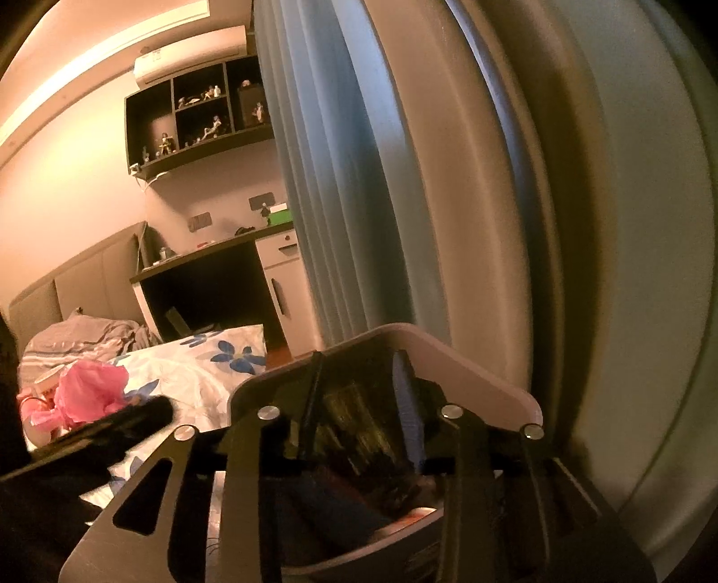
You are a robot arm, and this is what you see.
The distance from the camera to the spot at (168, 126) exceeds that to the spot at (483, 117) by 1095 mm.
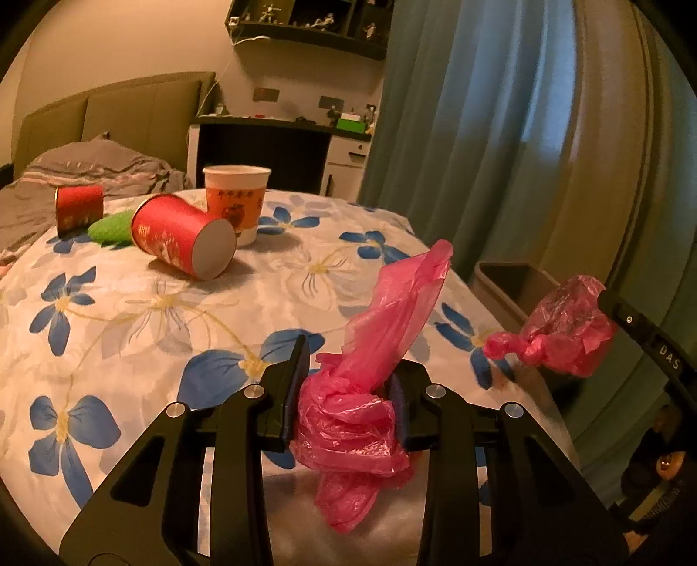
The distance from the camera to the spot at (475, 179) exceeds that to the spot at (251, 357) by 528 mm.
